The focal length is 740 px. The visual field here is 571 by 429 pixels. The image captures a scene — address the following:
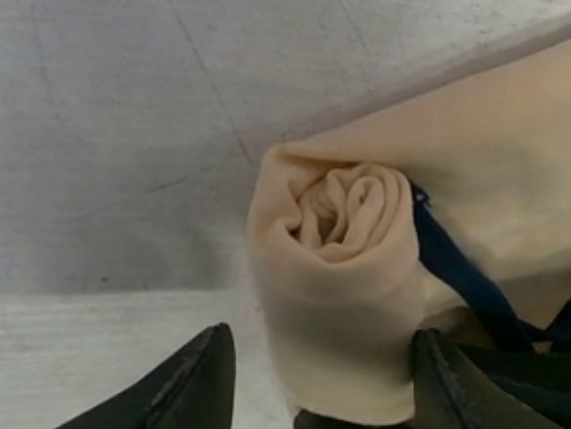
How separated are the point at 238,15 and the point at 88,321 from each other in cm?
7.4

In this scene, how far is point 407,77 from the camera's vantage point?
0.462 feet

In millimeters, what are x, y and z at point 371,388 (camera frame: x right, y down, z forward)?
(19, 38, 158)

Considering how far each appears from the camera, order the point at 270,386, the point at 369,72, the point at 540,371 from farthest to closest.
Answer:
the point at 270,386 → the point at 540,371 → the point at 369,72

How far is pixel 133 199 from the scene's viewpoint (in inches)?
5.61

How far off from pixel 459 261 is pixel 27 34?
0.100 meters

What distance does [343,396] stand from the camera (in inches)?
6.26

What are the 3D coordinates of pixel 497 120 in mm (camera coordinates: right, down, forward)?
(42, -18, 143)

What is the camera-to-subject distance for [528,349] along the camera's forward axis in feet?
0.610

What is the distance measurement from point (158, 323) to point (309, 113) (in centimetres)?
6.0

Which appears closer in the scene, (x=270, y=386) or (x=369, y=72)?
(x=369, y=72)

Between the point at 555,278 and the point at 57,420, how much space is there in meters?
0.128

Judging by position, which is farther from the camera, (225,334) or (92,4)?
(225,334)

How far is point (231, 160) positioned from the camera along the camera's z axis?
14.3 cm

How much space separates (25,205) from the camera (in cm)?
13.7

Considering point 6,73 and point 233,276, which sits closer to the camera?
point 6,73

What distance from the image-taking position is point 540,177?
155 millimetres

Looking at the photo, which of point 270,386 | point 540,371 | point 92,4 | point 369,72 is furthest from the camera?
point 270,386

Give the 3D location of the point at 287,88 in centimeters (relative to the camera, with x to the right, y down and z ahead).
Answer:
(0.1, -2.3, 13.5)

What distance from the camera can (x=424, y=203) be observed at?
0.153 meters

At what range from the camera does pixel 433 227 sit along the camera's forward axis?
0.516ft

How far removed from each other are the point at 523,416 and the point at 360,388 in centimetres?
6.7

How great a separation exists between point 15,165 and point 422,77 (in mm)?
75
